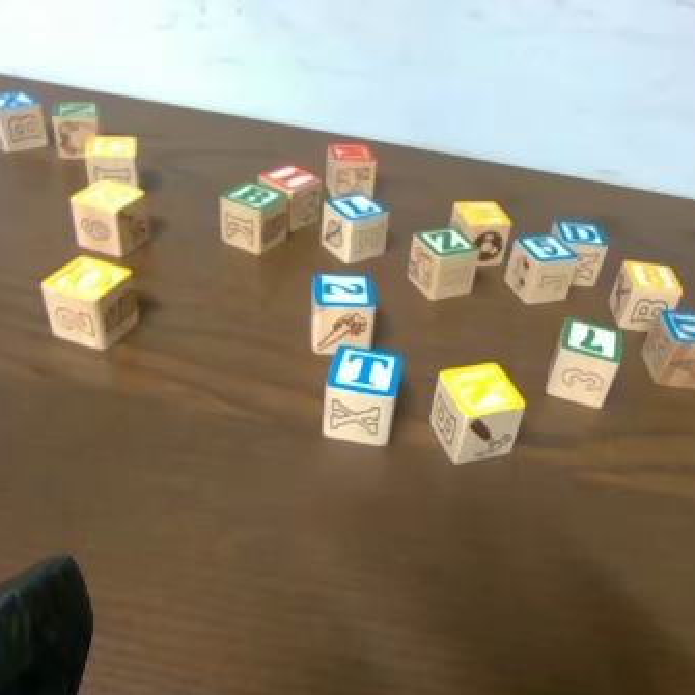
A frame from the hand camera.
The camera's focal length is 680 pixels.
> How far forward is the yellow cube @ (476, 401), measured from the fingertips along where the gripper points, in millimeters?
181
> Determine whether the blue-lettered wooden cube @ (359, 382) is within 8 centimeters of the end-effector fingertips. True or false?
false
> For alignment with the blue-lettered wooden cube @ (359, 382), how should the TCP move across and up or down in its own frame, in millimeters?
left: 27 / down: 51
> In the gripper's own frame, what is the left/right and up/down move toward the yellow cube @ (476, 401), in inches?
right: 0.9 / down: 2.3
